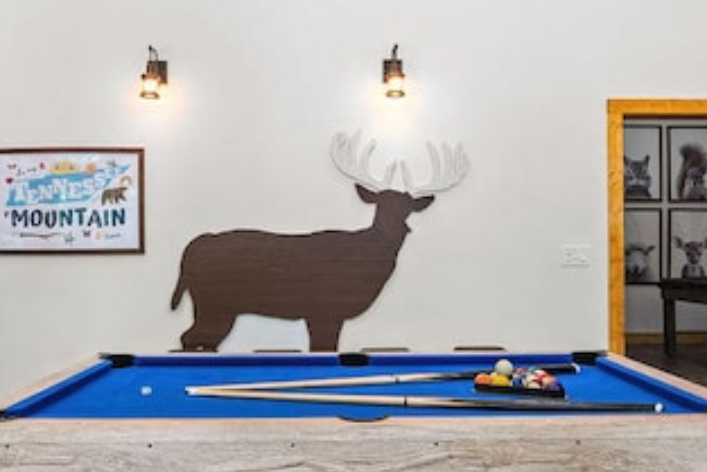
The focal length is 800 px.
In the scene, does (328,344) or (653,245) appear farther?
(653,245)

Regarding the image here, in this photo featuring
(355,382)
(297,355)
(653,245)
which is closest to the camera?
(355,382)

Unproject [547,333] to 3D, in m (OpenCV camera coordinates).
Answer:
(1.19, 0.60, 4.90)

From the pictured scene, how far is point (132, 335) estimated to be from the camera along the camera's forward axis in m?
4.86

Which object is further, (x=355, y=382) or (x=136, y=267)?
(x=136, y=267)

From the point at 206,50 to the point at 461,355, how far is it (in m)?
2.76

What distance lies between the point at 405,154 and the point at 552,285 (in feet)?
3.96

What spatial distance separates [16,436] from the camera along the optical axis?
1.79 m

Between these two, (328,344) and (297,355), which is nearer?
(297,355)

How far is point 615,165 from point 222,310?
2560 mm

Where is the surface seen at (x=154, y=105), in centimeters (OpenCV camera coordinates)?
(-122, -80, 491)

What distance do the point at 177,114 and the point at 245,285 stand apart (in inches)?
44.5

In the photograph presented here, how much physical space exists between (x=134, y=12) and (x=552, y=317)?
317 centimetres

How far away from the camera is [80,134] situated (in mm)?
4894

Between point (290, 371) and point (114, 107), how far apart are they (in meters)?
2.70

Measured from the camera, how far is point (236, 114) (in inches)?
193

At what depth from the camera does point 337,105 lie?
16.1 feet

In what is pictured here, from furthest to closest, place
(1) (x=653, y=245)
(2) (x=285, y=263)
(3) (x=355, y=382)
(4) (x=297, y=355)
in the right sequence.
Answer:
(1) (x=653, y=245) > (2) (x=285, y=263) > (4) (x=297, y=355) > (3) (x=355, y=382)

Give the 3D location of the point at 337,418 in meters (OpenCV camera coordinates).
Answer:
(-0.04, 0.44, 1.90)

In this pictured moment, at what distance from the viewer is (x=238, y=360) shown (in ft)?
9.85

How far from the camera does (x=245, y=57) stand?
491 centimetres

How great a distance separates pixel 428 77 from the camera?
16.2 ft

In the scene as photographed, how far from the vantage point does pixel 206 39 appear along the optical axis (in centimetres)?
492
